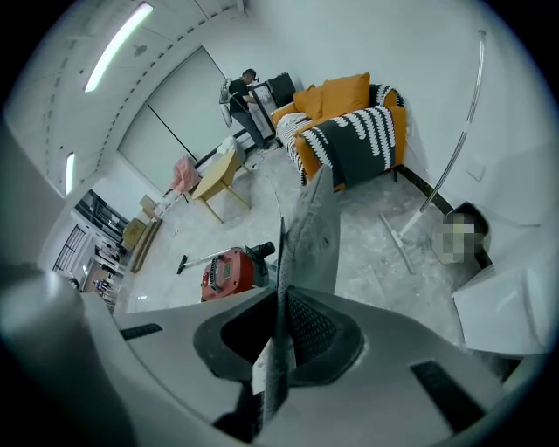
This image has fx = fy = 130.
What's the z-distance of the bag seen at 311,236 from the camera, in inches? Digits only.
5
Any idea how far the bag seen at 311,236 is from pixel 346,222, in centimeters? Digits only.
81
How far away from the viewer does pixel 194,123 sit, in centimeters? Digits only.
228
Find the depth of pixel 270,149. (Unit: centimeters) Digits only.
218
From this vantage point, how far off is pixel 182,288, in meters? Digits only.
1.20
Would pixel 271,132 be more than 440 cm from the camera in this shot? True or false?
false
